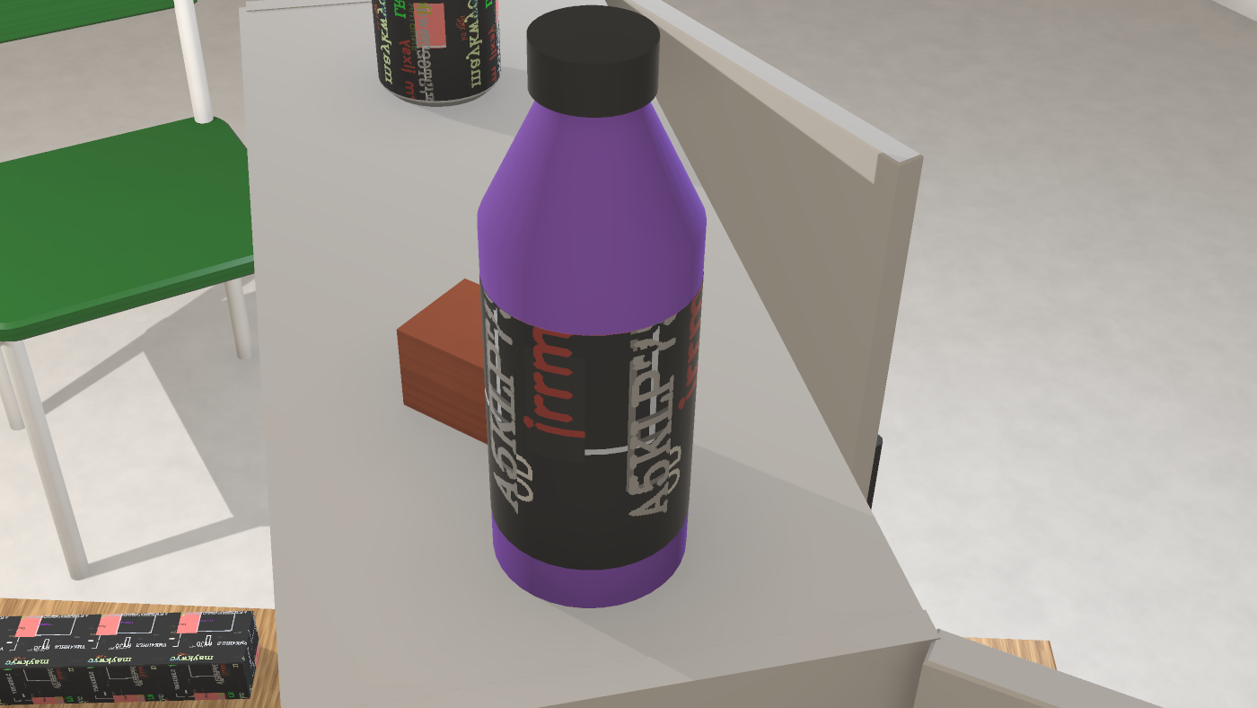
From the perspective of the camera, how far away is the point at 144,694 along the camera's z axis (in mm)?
1002

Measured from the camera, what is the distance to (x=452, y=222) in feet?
1.82

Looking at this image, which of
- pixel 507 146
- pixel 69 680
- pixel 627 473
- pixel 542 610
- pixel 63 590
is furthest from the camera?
pixel 63 590

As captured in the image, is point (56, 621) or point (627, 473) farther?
point (56, 621)

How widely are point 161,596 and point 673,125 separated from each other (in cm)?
160.7

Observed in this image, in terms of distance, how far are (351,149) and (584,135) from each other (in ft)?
0.95

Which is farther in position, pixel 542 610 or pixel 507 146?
pixel 507 146

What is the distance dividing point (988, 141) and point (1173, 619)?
4.513ft

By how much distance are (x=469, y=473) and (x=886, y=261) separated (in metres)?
0.25

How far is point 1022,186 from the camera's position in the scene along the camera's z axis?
3045mm

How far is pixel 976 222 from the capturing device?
115.40 inches

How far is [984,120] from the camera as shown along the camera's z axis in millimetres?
3264

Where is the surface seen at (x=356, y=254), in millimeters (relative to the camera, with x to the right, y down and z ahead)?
(-99, -36, 536)

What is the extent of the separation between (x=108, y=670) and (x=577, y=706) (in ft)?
2.31

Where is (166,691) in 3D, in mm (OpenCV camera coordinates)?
(-315, 230, 1001)

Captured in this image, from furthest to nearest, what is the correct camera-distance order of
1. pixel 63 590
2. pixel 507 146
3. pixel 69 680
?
pixel 63 590, pixel 69 680, pixel 507 146

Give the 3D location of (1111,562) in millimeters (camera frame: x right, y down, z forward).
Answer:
(722, 312, 2190)

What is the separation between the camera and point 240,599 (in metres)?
2.10

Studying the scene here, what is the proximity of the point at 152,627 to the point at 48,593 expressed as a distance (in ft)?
3.96

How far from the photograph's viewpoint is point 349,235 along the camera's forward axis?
0.55m

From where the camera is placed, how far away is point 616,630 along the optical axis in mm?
397

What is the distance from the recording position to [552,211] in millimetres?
334

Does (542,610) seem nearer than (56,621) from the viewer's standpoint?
Yes
